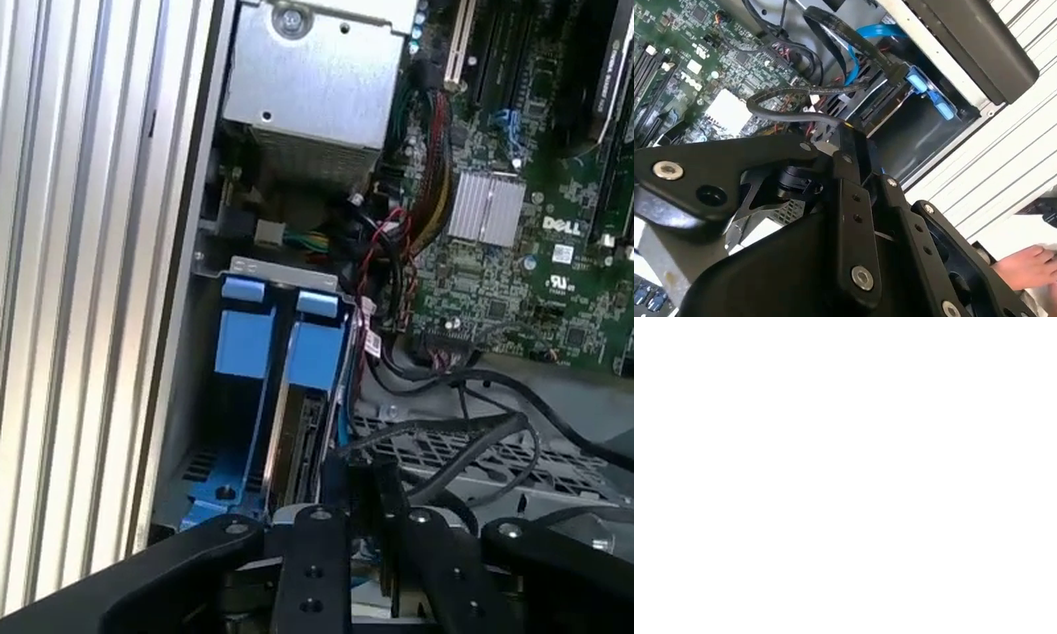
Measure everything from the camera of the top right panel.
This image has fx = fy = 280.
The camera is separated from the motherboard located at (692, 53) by 31 cm.
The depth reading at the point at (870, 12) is 22 cm.
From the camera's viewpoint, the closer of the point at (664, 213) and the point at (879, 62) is the point at (664, 213).
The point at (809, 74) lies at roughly 33 cm from the camera.
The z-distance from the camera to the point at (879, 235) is 10 cm.
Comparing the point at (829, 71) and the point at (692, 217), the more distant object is the point at (829, 71).
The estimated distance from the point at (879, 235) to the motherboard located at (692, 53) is 32 cm.
